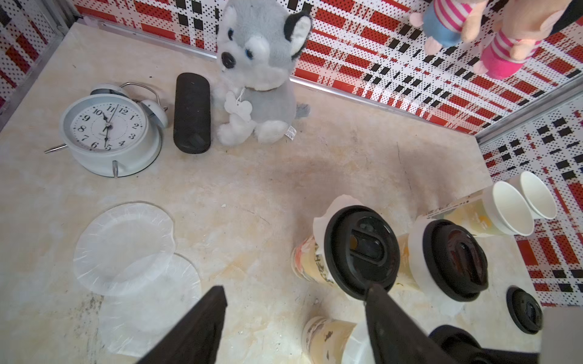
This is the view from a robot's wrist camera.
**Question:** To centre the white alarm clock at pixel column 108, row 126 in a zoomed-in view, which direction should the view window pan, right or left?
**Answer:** Left.

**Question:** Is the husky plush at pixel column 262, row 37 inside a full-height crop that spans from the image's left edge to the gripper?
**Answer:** Yes.

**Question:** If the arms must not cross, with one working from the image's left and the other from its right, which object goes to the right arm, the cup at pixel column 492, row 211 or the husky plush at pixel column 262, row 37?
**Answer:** The cup.

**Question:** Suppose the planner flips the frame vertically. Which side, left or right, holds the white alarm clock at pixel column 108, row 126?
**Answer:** Left.

